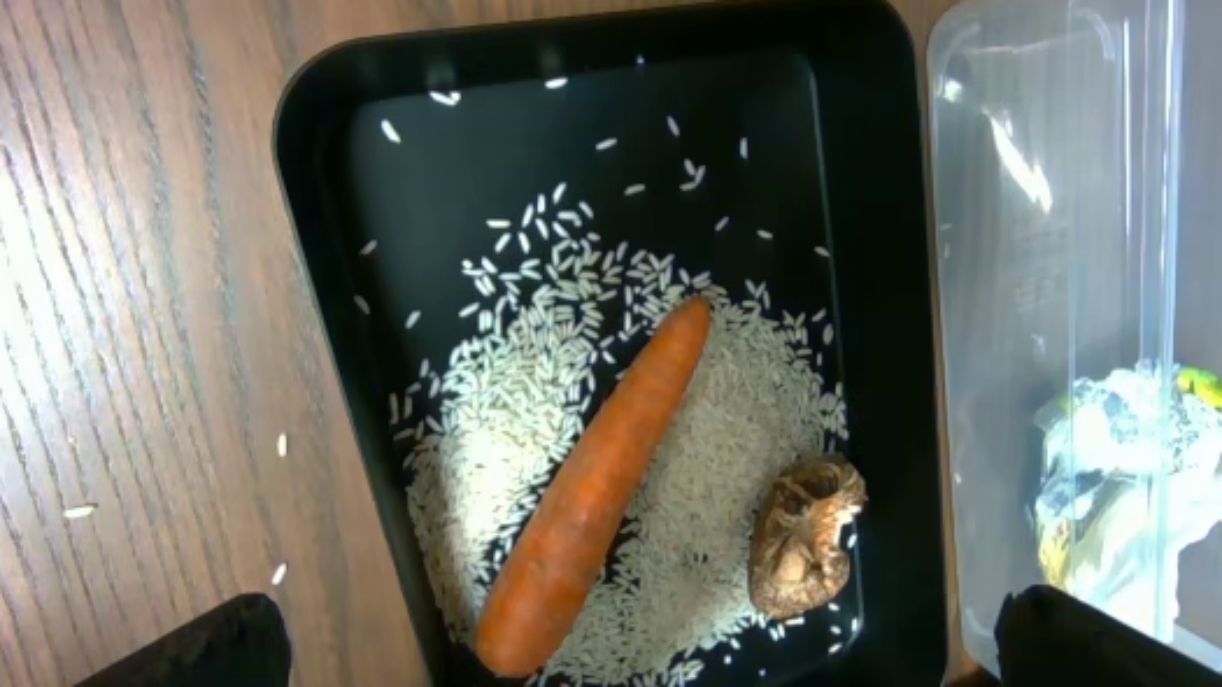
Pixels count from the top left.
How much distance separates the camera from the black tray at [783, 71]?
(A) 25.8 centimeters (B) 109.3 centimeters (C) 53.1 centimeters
A
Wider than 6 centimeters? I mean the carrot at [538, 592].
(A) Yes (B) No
B
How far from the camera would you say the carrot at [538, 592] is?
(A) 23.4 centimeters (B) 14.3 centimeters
A
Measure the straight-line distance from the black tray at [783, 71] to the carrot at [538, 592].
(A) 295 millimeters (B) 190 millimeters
B
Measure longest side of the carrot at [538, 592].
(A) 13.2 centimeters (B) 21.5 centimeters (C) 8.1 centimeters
A
